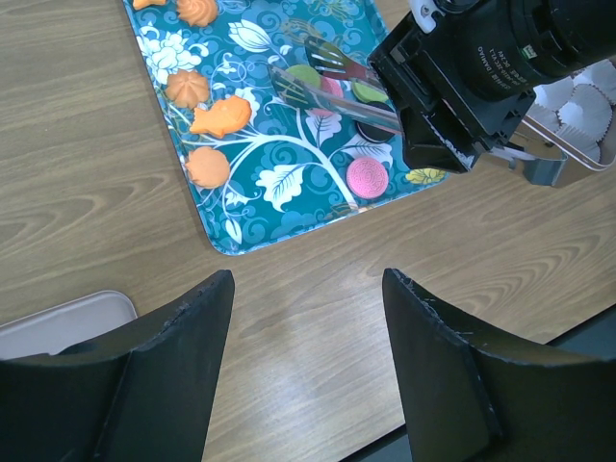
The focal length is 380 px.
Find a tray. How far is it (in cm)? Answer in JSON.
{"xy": [285, 190], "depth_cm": 36.9}
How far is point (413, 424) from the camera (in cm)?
10.9
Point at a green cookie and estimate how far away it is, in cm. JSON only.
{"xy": [364, 93], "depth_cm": 40.4}
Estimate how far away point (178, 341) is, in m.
0.089
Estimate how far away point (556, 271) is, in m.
0.417
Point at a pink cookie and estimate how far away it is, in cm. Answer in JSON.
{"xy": [367, 173], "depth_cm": 38.5}
